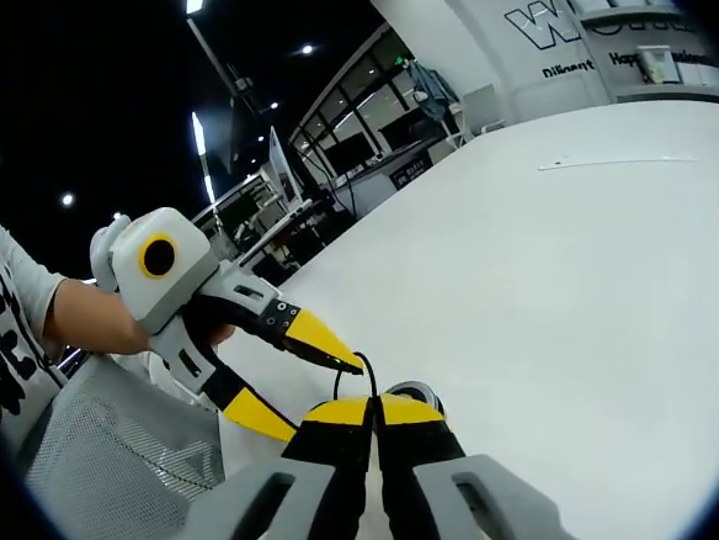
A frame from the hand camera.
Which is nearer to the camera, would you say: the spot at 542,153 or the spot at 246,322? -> In this photo, of the spot at 542,153 and the spot at 246,322, the one closer to the camera is the spot at 246,322.
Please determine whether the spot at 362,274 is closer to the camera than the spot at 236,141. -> yep
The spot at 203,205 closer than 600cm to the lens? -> yep
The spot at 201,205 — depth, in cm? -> The depth of the spot at 201,205 is 445.8cm.
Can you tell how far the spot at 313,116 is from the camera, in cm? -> Measured from the camera, the spot at 313,116 is 439.7cm away.
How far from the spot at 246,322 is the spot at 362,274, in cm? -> Taking depth into account, the spot at 362,274 and the spot at 246,322 are 23.8cm apart.
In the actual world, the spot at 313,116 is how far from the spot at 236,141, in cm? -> A straight line from the spot at 313,116 to the spot at 236,141 would be 455.0cm long.
